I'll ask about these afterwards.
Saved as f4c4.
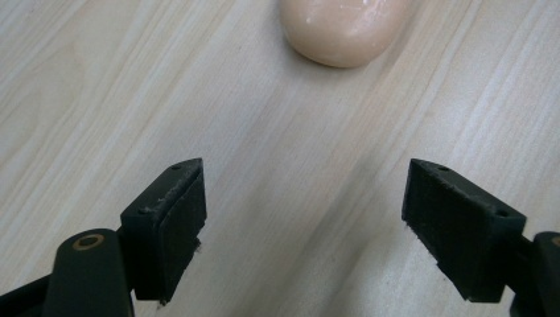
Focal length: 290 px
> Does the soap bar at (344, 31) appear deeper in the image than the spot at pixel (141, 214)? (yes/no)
yes
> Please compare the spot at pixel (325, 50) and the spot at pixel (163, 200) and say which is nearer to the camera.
The spot at pixel (163, 200) is the nearer one.
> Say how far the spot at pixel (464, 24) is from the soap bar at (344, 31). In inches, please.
2.6 inches
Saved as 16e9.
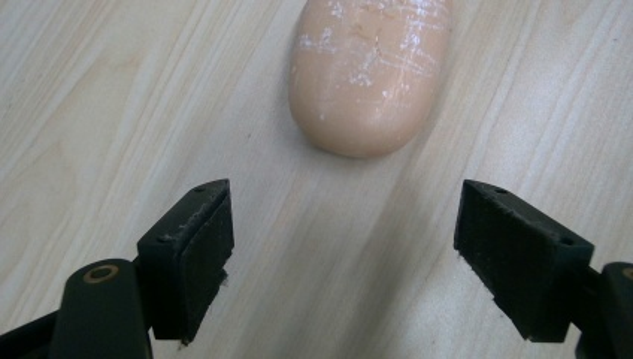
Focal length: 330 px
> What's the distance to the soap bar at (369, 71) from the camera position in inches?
Roughly 4.5 inches.
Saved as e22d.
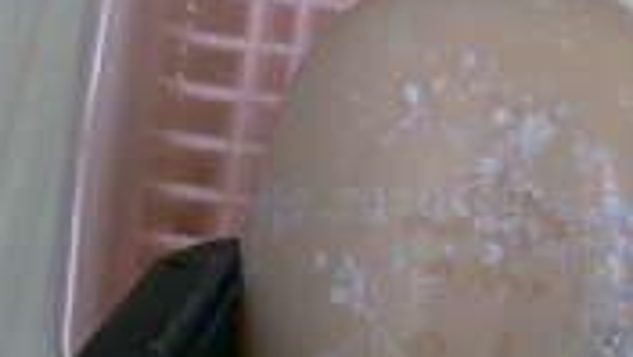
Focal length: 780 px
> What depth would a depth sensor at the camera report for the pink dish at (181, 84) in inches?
The camera is 6.2 inches from the pink dish at (181, 84).
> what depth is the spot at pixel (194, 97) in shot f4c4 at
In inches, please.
Roughly 5.6 inches.
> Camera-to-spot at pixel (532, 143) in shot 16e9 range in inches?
Its depth is about 5.2 inches.
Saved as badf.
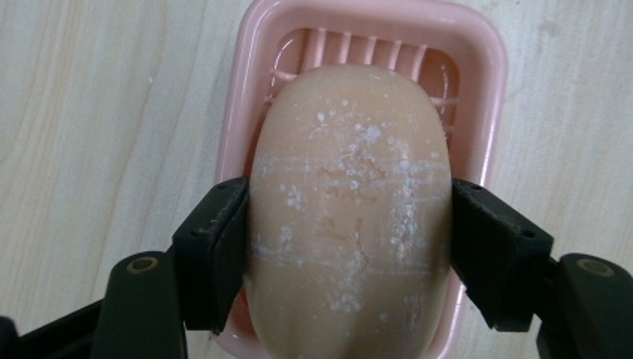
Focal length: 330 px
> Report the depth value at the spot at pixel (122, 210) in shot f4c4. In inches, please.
It's roughly 5.4 inches from the lens.
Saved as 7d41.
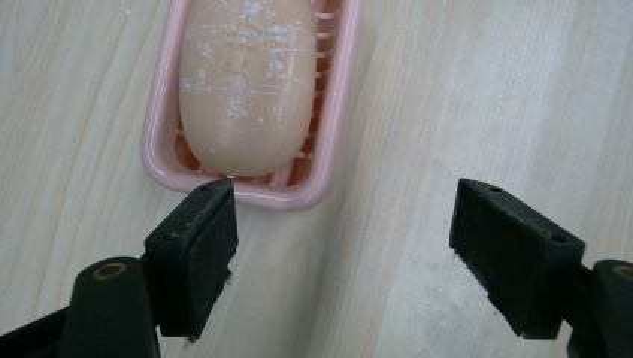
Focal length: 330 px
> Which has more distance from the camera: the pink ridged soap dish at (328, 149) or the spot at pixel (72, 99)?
The spot at pixel (72, 99), I'd say.
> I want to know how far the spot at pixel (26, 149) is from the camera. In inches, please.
Maybe 7.1 inches.
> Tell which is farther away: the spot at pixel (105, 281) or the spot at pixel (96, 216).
The spot at pixel (96, 216) is further.
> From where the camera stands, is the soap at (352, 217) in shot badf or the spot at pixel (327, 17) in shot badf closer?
The soap at (352, 217) in shot badf is nearer the lens.
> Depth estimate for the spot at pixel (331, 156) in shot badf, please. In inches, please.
Roughly 3.0 inches.
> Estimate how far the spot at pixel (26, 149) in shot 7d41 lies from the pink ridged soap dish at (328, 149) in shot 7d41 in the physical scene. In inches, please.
Somewhere around 6.8 inches.
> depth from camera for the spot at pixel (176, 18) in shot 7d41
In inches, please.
The spot at pixel (176, 18) in shot 7d41 sits about 5.8 inches away.
